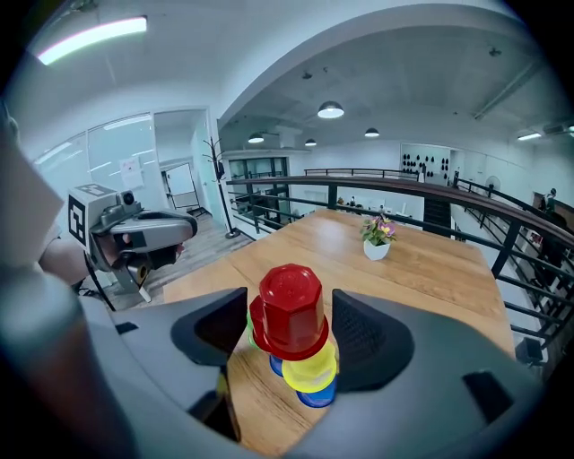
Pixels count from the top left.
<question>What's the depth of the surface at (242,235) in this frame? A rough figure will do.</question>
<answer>That's 246 centimeters.</answer>
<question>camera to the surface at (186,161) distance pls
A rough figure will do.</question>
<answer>The camera is 349 centimeters from the surface at (186,161).</answer>
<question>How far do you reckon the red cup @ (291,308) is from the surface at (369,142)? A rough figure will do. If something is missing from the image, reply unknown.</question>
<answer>Around 618 centimeters.</answer>
